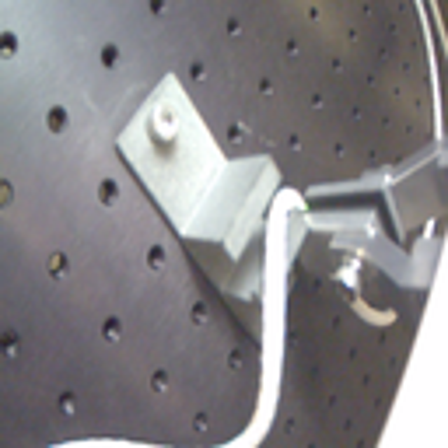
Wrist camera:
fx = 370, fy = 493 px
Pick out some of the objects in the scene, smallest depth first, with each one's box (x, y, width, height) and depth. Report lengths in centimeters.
- silver metal bolt: [150, 102, 28, 45]; 12.2 cm
- silver metal bracket: [116, 74, 164, 266]; 12.6 cm

